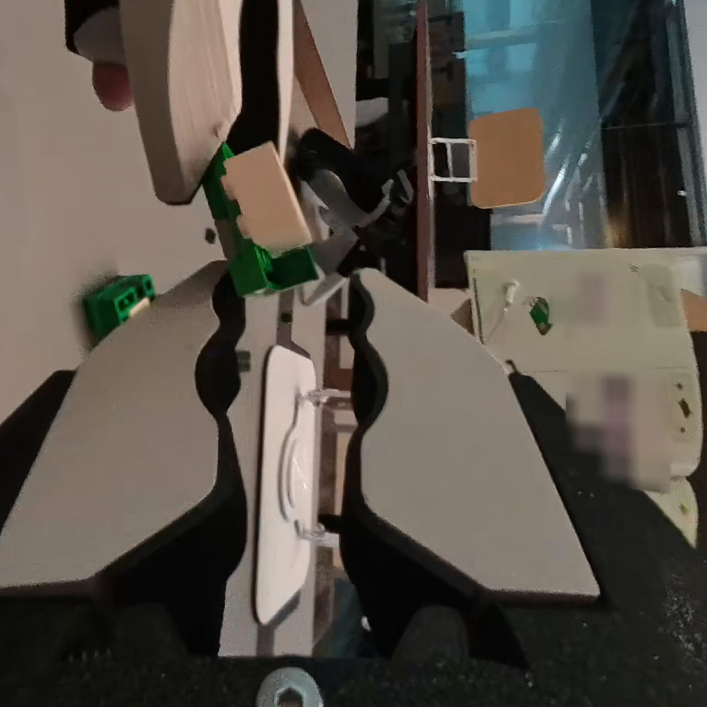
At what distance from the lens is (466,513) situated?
74 mm

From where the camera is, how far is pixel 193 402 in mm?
85

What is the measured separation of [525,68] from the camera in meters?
4.369

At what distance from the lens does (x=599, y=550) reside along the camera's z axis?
7.2cm

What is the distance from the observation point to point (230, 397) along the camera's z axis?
10.6cm

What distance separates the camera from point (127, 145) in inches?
10.18

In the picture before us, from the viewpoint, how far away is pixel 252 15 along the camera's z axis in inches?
5.28
